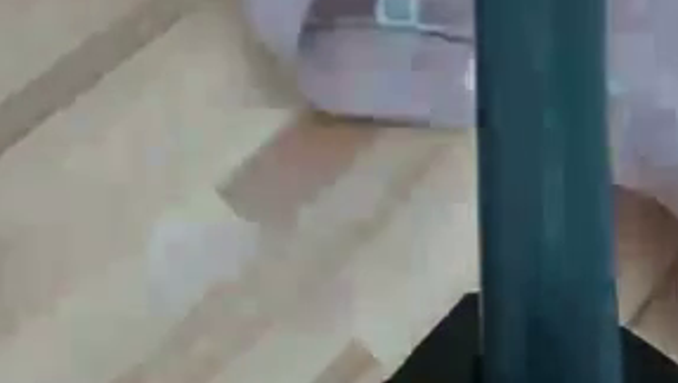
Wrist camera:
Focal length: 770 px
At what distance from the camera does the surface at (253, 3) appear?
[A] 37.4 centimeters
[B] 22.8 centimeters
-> [A]
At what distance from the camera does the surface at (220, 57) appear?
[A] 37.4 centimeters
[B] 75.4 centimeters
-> [A]
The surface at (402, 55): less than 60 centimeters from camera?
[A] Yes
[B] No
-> [A]
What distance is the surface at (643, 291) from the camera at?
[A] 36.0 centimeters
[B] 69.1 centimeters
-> [A]
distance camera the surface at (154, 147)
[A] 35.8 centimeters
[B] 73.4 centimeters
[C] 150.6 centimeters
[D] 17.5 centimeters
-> [A]
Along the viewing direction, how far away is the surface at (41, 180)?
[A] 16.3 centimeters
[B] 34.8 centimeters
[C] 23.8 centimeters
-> [B]
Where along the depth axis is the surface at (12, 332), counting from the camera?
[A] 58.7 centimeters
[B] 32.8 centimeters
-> [B]
